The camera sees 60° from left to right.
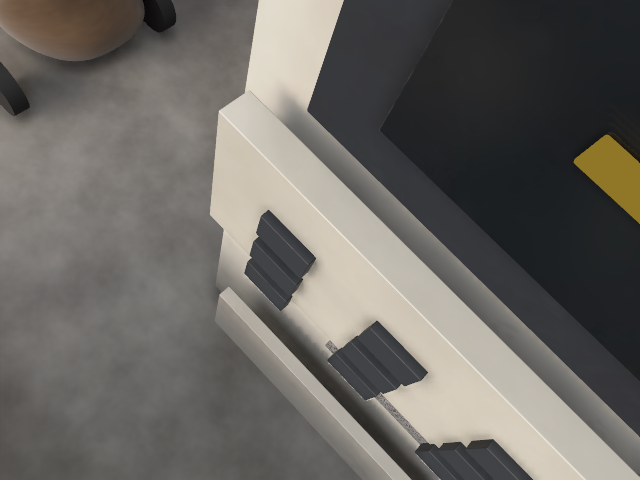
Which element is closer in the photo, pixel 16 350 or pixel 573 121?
pixel 573 121

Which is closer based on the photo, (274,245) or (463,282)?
(463,282)

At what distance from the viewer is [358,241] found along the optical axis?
629 millimetres

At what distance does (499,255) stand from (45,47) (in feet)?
5.438

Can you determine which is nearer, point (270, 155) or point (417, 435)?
point (270, 155)

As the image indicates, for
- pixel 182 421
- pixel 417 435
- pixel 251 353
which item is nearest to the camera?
pixel 417 435

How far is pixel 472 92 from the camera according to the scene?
14.61 inches

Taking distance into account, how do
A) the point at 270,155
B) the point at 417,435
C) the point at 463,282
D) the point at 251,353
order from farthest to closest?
the point at 251,353 > the point at 417,435 > the point at 463,282 > the point at 270,155

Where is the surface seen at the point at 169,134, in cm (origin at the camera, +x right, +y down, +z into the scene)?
(-48.4, -33.9, 179.9)

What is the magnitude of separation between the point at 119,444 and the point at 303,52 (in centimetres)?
120.4

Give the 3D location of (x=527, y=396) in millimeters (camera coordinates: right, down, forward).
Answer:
(224, 169, 604)

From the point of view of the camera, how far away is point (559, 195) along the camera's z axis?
37.4cm

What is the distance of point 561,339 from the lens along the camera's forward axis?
19.52 inches

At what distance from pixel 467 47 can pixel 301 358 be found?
121.4 centimetres

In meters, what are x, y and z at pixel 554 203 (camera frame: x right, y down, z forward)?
(0.160, -0.025, 0.381)

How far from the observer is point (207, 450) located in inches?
58.40

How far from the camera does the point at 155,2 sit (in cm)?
178.9

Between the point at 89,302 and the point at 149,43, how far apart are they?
3.007ft

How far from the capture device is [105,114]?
1.776 metres

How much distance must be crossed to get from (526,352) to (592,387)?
19.1cm

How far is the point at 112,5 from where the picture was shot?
1.672 metres

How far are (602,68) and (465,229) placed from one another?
0.214 meters

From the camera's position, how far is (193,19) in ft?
6.510
